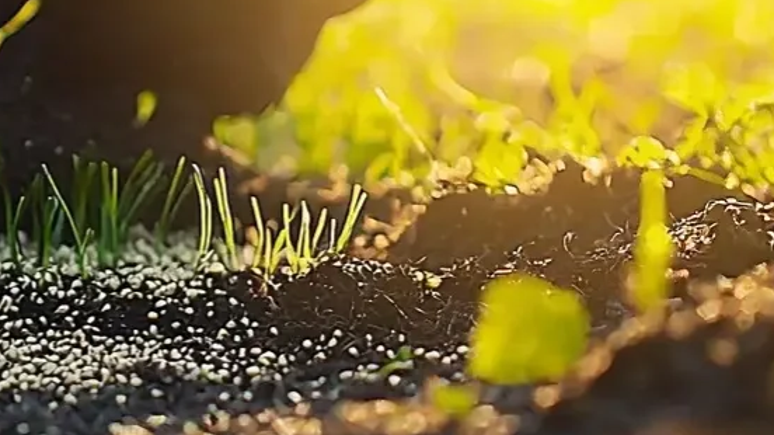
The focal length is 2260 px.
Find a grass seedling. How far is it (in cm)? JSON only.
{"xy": [652, 247], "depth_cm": 42.5}
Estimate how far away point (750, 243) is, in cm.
50.9
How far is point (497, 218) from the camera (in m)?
0.582
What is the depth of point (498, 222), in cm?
58.1
